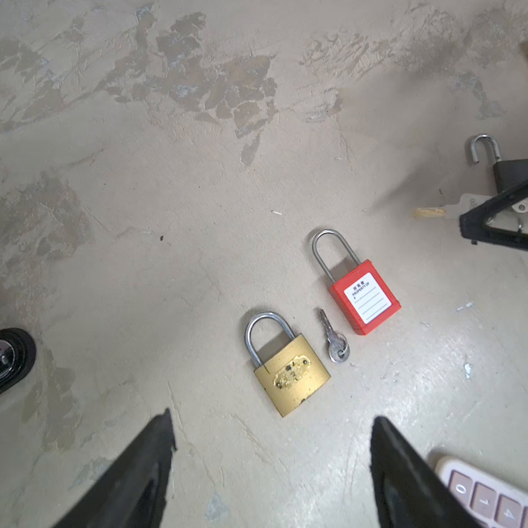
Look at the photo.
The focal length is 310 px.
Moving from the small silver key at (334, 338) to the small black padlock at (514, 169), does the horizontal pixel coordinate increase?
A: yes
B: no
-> A: yes
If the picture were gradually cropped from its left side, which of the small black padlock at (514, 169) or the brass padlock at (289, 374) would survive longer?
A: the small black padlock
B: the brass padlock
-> A: the small black padlock
